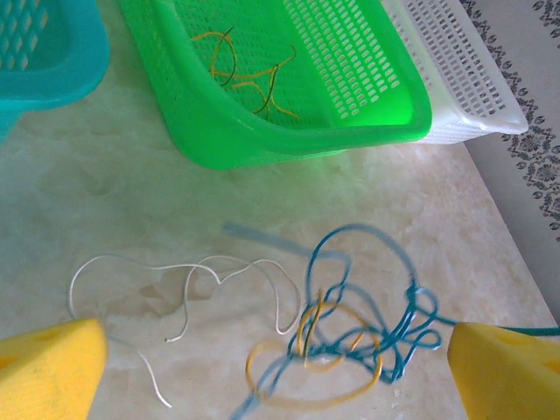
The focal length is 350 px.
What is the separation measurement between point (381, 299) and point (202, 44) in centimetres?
29.2

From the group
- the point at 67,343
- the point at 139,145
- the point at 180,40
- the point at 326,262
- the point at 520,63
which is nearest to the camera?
the point at 67,343

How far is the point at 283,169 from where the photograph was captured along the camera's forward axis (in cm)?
31.9

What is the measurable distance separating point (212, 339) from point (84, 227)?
10.4 cm

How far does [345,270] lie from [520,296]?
1.195 feet

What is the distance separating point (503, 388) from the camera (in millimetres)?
74

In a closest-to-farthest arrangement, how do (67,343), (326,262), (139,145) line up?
(67,343)
(139,145)
(326,262)

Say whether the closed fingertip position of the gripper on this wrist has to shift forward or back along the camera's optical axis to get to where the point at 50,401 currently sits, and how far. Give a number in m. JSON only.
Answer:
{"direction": "back", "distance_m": 0.020}

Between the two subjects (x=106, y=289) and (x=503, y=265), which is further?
(x=503, y=265)

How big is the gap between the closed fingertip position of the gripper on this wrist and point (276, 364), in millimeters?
161

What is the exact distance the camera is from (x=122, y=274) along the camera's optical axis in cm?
20.4

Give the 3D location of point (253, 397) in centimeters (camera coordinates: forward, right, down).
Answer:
(21.9, -1.3, 11.8)

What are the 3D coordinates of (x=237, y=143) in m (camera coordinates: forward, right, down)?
(0.210, -0.022, -0.042)

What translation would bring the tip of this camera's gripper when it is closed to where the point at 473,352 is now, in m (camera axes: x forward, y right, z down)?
(-0.010, 0.049, 0.000)

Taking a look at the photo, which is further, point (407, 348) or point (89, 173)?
point (407, 348)

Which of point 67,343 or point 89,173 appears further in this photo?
point 89,173

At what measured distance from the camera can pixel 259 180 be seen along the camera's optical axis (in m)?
0.296

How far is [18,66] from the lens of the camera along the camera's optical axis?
160 mm

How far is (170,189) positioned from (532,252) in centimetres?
66.6

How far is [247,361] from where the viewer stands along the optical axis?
0.743 feet

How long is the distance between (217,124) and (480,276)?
16.87 inches

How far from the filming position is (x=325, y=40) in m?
0.382

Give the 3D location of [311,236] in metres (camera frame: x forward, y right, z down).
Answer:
(0.306, 0.033, 0.021)

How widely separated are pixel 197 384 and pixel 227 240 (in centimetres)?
9.8

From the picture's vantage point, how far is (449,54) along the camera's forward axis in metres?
0.560

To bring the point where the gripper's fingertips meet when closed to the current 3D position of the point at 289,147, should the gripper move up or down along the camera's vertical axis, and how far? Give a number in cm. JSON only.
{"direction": "up", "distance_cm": 7.0}

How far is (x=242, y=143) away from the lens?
0.676 ft
